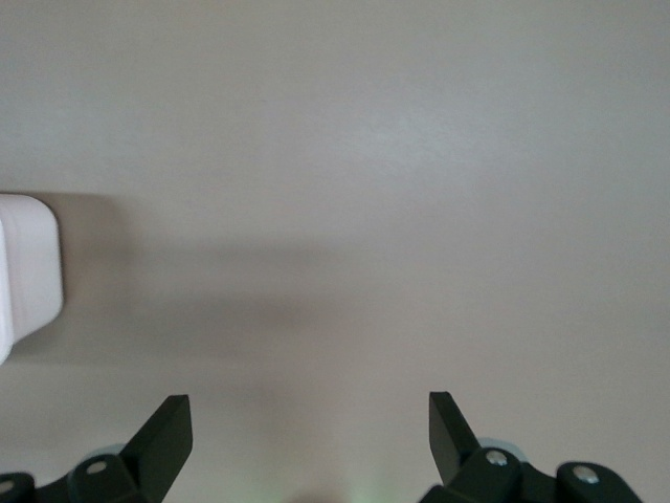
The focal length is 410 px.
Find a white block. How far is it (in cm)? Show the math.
Location: (26, 278)
Edge pixels: (31, 197), (31, 332)
Size in the image = 332 - 197 = 135 px
Actual size ≈ 18.6 cm
Depth = focal length * actual size / size in the image = 410 * 18.6 / 135 = 56.5 cm
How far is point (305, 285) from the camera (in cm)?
60.3
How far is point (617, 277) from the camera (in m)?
0.584
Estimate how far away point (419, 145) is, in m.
0.562
